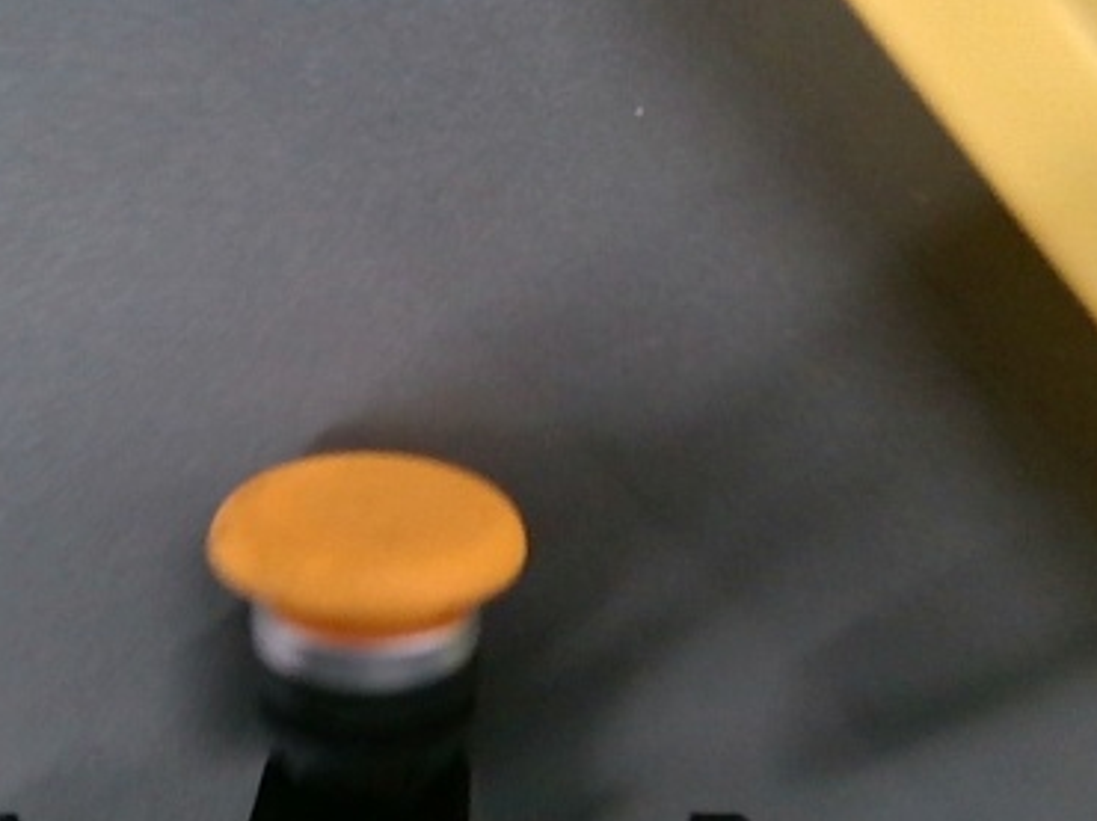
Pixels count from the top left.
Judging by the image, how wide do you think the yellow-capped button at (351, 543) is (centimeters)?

3.9 cm.

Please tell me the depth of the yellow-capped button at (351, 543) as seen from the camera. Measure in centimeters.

13.6 cm.

